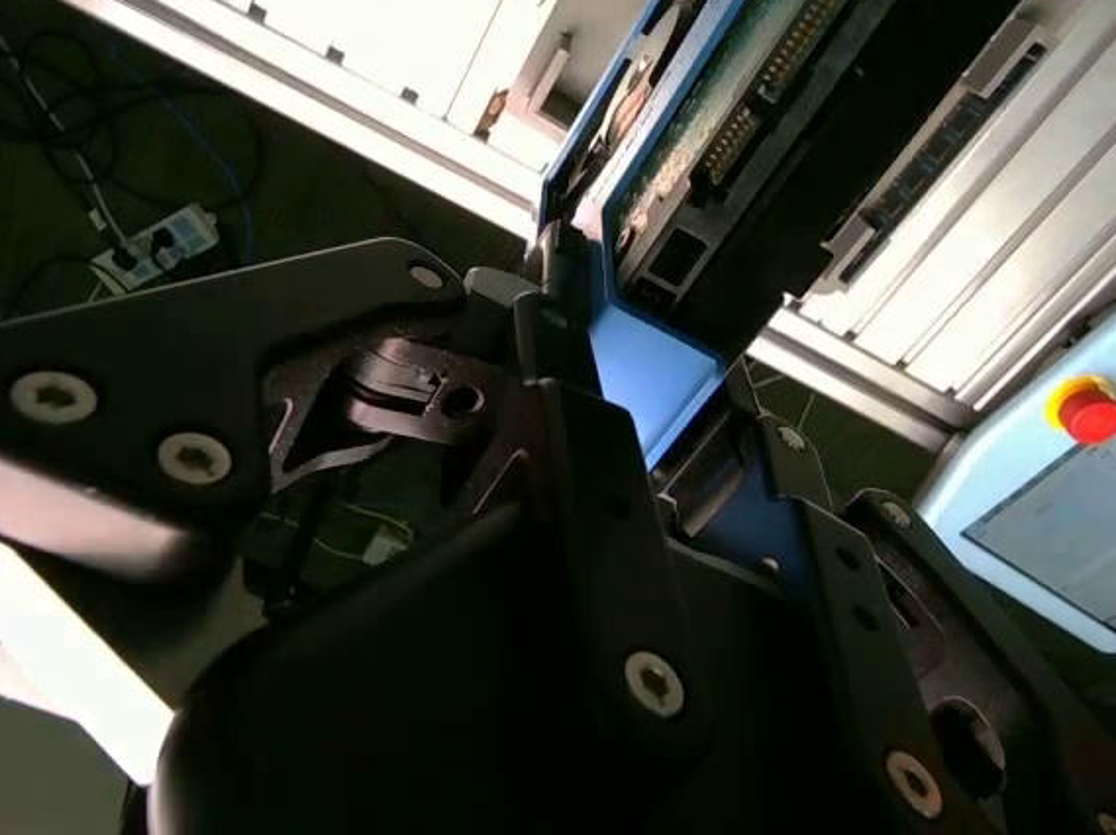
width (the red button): 1.2 in
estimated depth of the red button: 16.2 in
